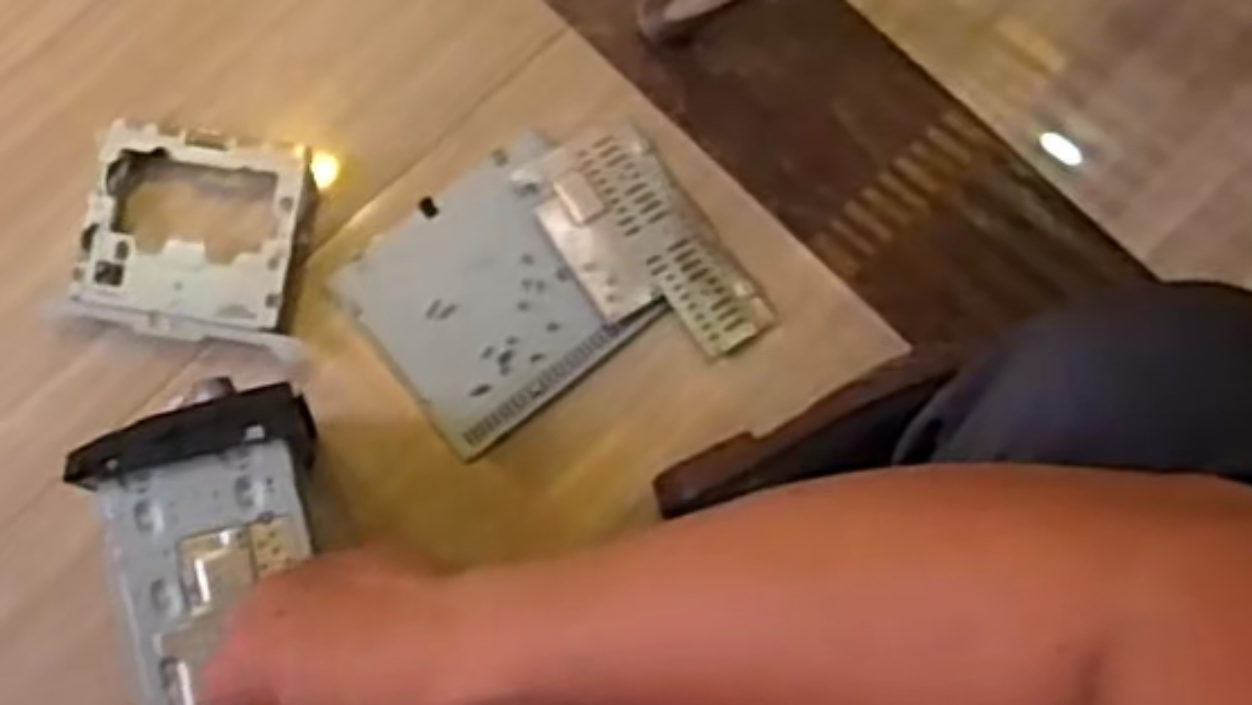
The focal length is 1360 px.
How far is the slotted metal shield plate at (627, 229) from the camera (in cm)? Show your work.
Opposite edges: (562, 144), (721, 356)
Actual span ≈ 17.4 cm
Span in pixels = √((721 − 562)² + (356 − 144)²) = 265 px
Depth = focal length × actual span / span in pixels = 1360 × 17.4 / 265 = 89.3 cm
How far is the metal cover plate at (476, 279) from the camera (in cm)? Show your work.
Opposite edges: (337, 298), (548, 142)
Actual span ≈ 17.2 cm
Span in pixels = √((548 − 337)² + (298 − 142)²) = 262 px
Depth = focal length × actual span / span in pixels = 1360 × 17.2 / 262 = 89.3 cm
